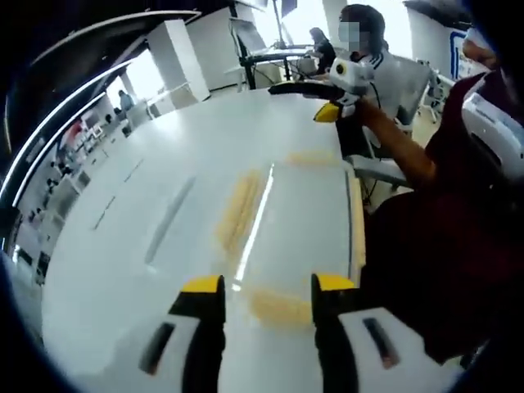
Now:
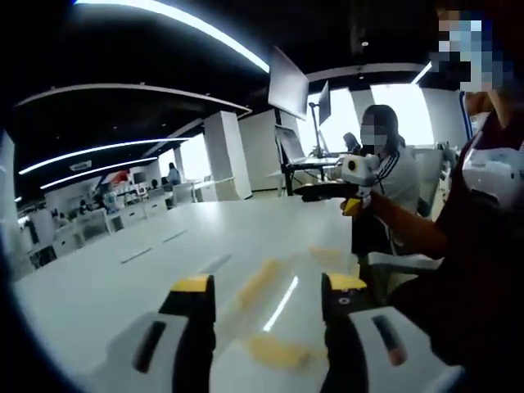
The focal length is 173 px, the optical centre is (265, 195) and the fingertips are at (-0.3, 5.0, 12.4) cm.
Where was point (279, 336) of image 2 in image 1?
[270, 285]
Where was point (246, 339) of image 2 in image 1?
[238, 292]
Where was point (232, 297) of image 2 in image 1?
[211, 236]
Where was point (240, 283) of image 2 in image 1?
[215, 212]
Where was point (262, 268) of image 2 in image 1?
[238, 184]
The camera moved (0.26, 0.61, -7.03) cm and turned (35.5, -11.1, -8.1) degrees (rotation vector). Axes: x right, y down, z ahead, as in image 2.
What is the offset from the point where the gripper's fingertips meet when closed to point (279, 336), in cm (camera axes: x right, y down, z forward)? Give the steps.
Match in image 1: (270, 285)
Lens distortion: too large to triangulate
Estimated depth ≈ 15.0 cm
Right of the camera ≈ 1.6 cm
Down from the camera ≈ 16.2 cm
Offset = (right, down, depth) - fingertips = (1.6, 16.2, 15.0) - (-0.3, 5.0, 12.4) = (1.9, 11.2, 2.6) cm
Is that point where the fingertips would close? no
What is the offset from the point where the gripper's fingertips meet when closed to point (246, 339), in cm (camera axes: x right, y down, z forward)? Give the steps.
Match in image 1: (238, 292)
Lens distortion: too large to triangulate
Estimated depth ≈ 15.0 cm
Right of the camera ≈ -2.3 cm
Down from the camera ≈ 16.9 cm
Offset = (right, down, depth) - fingertips = (-2.3, 16.9, 15.0) - (-0.3, 5.0, 12.4) = (-2.0, 11.9, 2.6) cm
Is that point where the fingertips would close? no
